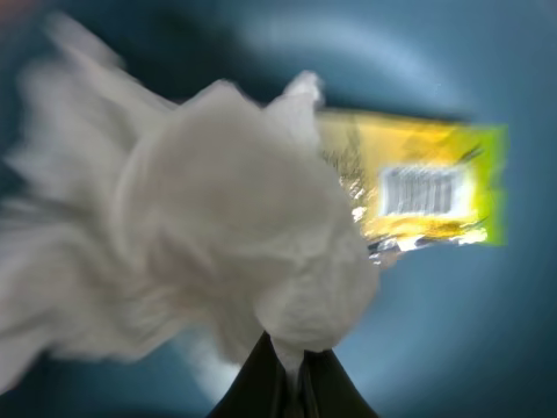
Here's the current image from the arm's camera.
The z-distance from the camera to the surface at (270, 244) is 10.6 cm.
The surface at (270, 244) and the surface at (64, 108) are 7.2 cm apart.
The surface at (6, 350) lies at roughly 10.5 cm from the camera.
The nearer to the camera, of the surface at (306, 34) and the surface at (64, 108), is the surface at (64, 108).
